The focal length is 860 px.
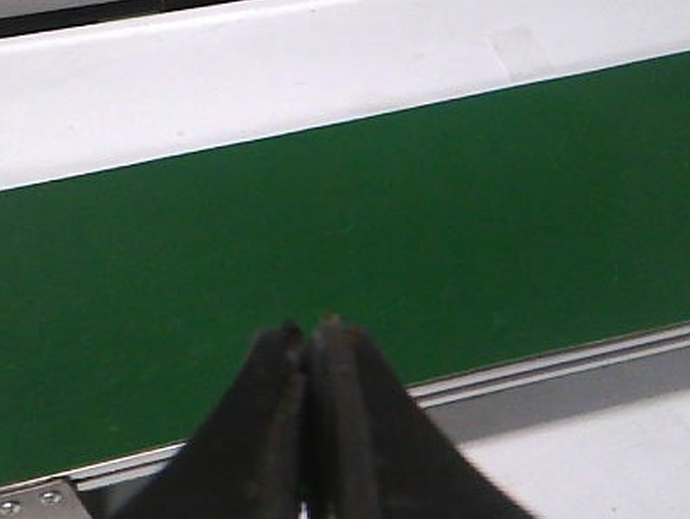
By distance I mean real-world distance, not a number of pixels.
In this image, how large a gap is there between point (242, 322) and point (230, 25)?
0.277 meters

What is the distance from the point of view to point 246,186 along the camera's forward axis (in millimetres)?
413

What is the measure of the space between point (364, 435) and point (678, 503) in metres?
0.351

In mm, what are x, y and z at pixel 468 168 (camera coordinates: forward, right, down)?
(416, 59, -44)

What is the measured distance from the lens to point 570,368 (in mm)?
370

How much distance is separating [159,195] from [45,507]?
0.478ft

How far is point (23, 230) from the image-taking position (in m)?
0.401

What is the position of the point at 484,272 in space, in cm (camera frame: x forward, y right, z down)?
(38.3, 6.1, 0.6)

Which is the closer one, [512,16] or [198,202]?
[198,202]

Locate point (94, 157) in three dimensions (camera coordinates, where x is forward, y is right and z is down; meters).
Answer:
(0.513, -0.151, -0.061)

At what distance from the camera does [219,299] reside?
1.242 feet

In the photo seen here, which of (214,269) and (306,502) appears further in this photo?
(214,269)

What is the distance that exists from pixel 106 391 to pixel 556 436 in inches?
8.07

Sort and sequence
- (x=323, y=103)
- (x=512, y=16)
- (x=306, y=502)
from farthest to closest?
(x=512, y=16)
(x=323, y=103)
(x=306, y=502)

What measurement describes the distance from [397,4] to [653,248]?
0.277m

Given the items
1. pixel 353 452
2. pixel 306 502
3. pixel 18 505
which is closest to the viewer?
pixel 353 452

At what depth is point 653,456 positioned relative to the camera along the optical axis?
0.409m

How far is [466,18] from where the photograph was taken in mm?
575

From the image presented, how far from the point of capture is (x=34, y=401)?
1.160ft

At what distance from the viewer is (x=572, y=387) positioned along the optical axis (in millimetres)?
427

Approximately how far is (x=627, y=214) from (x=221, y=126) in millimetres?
248

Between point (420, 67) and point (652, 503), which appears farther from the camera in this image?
point (420, 67)

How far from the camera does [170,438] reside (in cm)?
34.4
